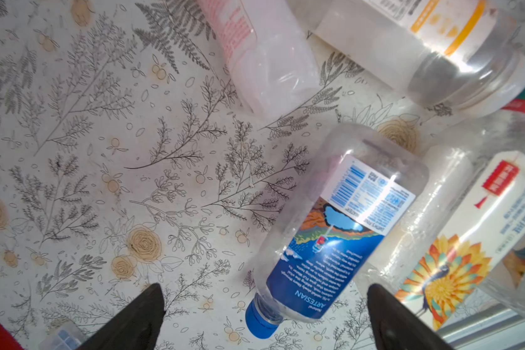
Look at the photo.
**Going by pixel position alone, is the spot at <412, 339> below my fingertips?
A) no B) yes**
B) yes

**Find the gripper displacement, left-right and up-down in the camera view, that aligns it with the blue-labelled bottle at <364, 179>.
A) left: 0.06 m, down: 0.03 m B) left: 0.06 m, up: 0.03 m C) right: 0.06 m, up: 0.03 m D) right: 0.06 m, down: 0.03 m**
C) right: 0.06 m, up: 0.03 m

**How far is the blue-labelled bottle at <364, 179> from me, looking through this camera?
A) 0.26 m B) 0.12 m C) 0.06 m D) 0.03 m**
B) 0.12 m

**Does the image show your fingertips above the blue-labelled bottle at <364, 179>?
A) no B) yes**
A) no

